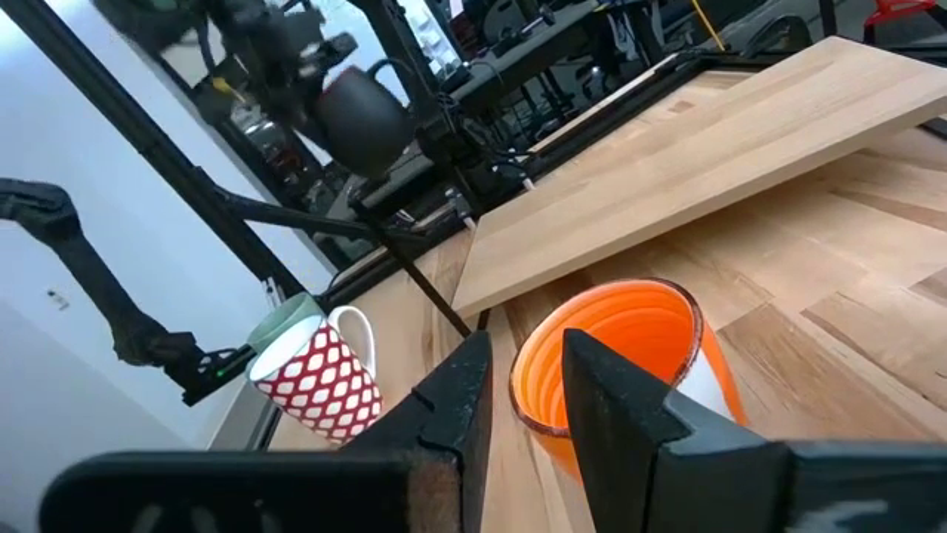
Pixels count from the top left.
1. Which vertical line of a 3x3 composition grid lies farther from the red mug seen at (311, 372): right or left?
right
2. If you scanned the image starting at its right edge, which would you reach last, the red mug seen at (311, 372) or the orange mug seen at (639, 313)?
the red mug
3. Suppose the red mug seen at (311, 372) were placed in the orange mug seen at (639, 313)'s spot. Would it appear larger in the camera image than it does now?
yes
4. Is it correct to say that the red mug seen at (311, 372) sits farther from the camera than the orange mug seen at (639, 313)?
yes
